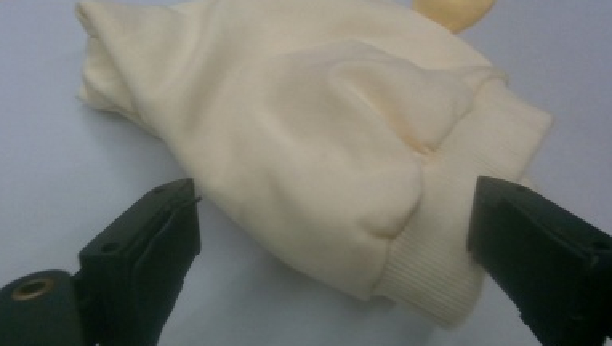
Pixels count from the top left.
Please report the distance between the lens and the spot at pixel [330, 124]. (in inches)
5.0 inches
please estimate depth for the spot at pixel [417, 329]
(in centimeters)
14.2 centimeters
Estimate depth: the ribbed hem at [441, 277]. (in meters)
0.105 meters
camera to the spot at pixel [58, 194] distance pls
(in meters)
0.155 meters
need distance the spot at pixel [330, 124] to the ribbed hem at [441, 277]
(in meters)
0.063 meters
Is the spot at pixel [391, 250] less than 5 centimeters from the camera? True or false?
false
